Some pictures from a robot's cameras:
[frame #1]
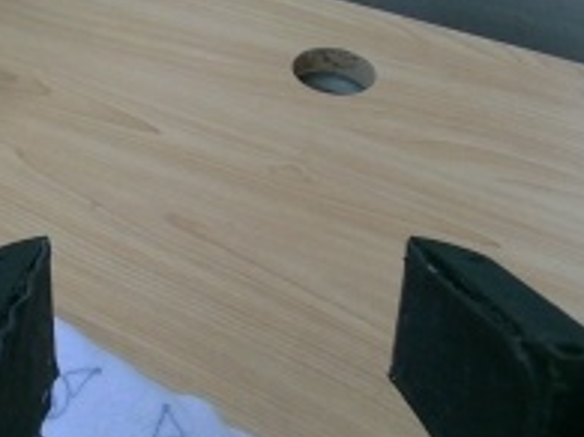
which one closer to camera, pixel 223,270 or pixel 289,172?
Pixel 223,270.
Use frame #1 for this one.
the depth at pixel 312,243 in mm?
About 303 millimetres.
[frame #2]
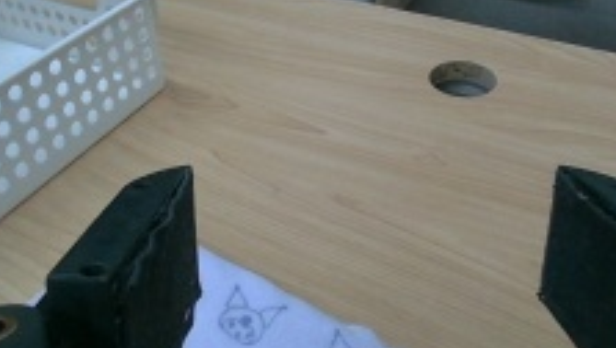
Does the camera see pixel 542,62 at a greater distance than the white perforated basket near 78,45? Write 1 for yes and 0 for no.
1
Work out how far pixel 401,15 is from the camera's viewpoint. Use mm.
About 526 millimetres.
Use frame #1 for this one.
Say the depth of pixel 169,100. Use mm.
About 364 millimetres.
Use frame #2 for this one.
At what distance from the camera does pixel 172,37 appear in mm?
About 519 millimetres.
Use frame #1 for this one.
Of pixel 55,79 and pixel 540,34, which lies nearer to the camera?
Pixel 55,79.
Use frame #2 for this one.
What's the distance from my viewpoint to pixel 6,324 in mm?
About 66 millimetres.
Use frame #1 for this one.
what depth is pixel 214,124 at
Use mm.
About 354 millimetres.
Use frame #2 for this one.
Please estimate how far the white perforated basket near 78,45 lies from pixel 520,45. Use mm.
About 332 millimetres.
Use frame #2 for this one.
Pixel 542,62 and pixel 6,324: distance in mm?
About 459 millimetres.
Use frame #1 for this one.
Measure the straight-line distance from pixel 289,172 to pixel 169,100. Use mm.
About 85 millimetres.
